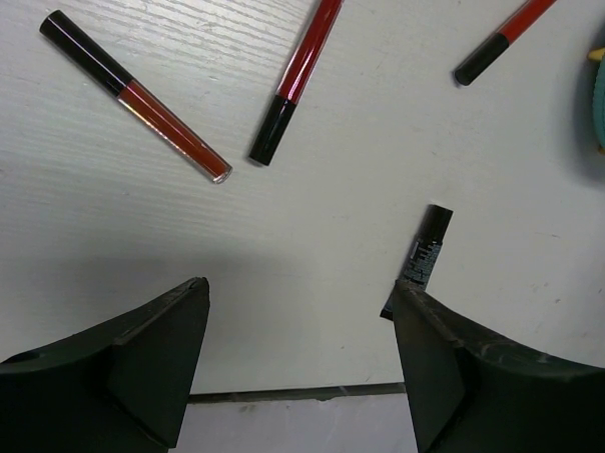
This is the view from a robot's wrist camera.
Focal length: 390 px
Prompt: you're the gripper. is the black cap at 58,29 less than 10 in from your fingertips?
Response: Yes.

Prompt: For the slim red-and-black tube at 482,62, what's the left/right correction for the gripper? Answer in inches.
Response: 4.6 in right.

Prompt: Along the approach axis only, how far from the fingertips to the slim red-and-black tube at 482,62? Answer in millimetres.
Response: Approx. 180 mm.

